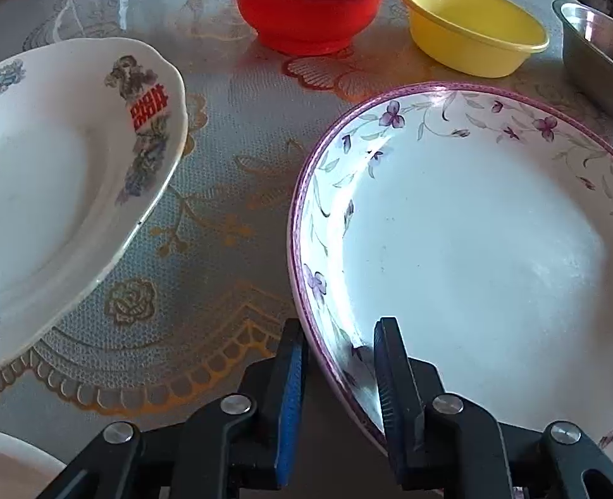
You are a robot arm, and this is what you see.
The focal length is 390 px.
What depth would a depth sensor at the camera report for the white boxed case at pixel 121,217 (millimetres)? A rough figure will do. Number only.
no white boxed case in view
Find a large purple-flowered plate and give the pixel.
494,254
